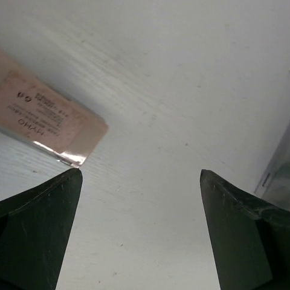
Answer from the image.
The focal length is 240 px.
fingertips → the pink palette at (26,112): 9.1 centimeters
